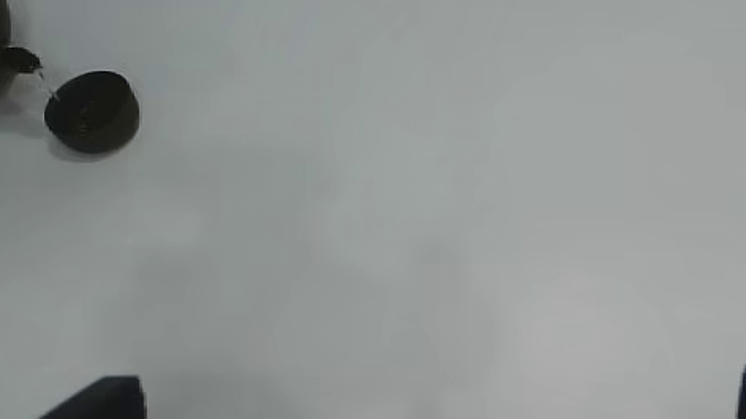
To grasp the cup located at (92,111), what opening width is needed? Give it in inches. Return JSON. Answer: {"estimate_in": 1.8}
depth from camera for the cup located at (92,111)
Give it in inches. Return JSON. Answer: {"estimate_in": 16.7}
